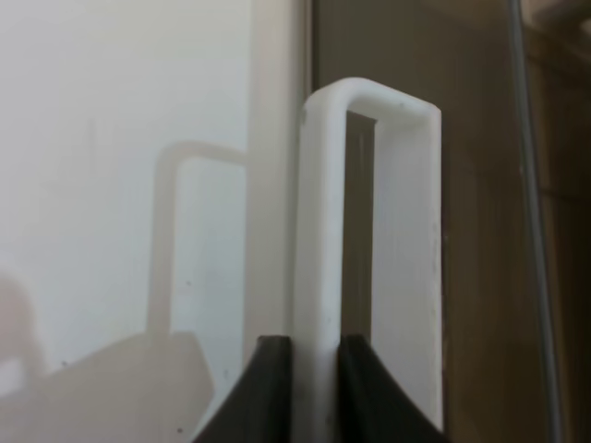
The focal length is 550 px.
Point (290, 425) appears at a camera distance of 4.1 inches.
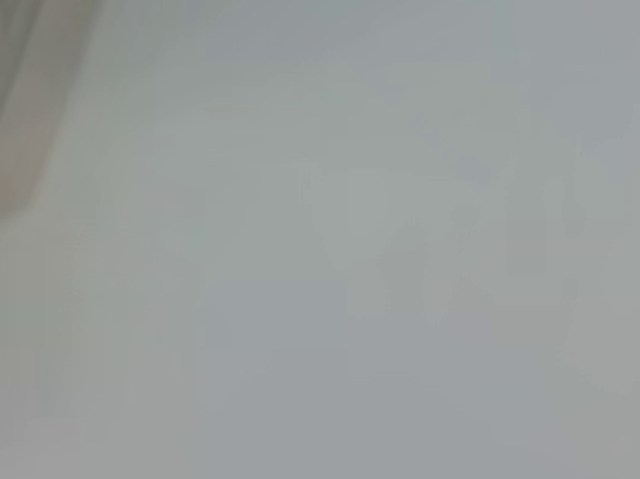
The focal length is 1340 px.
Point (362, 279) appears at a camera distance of 17.5 inches.
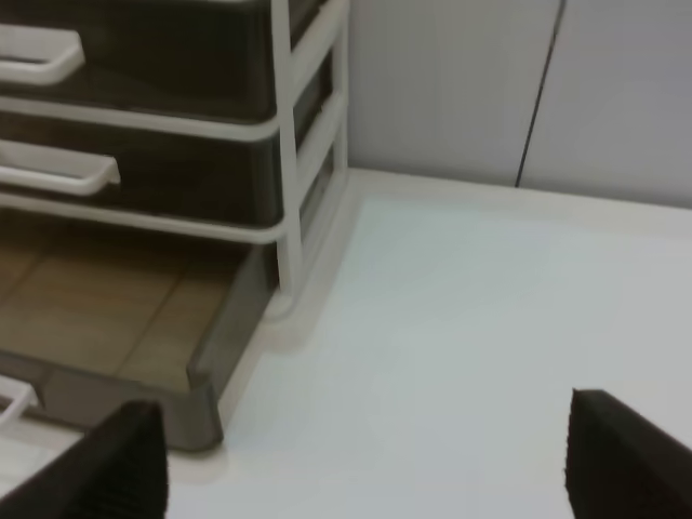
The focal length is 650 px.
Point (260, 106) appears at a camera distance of 14.9 inches.
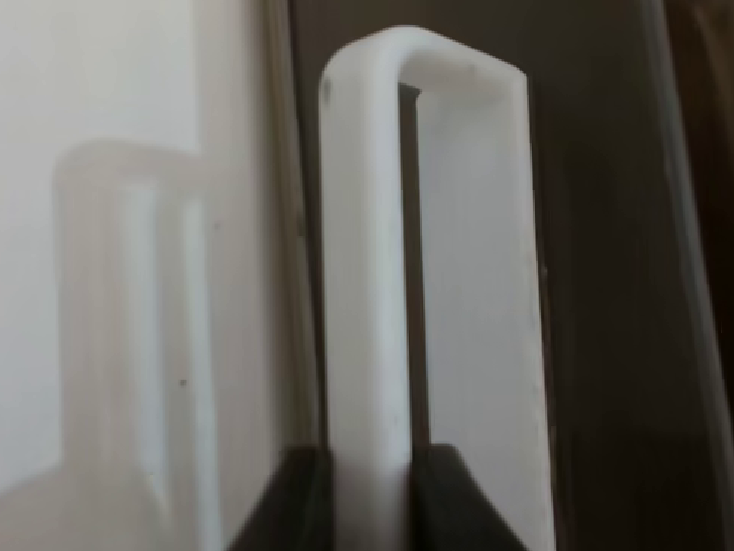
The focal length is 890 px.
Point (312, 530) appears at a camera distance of 3.7 inches.
